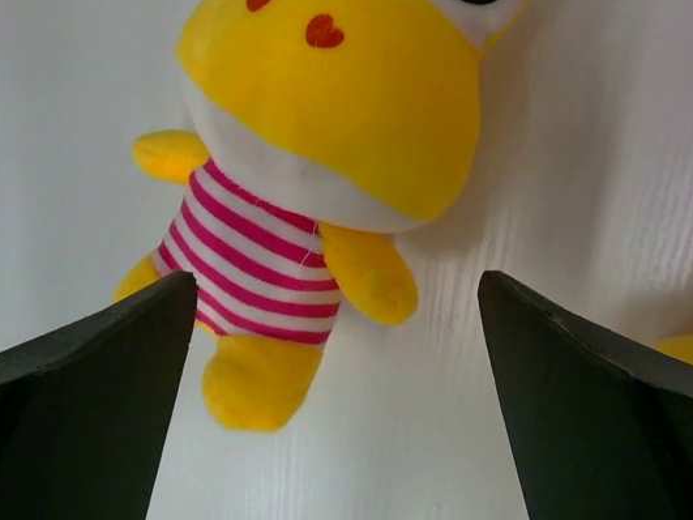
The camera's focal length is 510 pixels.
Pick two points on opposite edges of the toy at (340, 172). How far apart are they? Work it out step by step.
True span ≈ 9.2 cm
Edges: (191, 114), (441, 212)
Span in pixels = √((441 − 191)² + (212 − 114)²) = 269 px
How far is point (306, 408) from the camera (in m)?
0.27
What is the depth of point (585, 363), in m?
0.09
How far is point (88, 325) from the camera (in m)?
0.10
